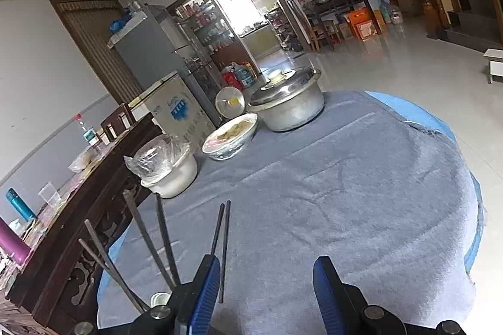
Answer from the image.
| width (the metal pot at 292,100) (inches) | 6.7 |
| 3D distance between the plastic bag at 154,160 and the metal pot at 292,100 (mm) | 392 |
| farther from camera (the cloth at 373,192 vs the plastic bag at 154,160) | plastic bag |
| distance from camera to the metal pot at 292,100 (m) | 0.614 |
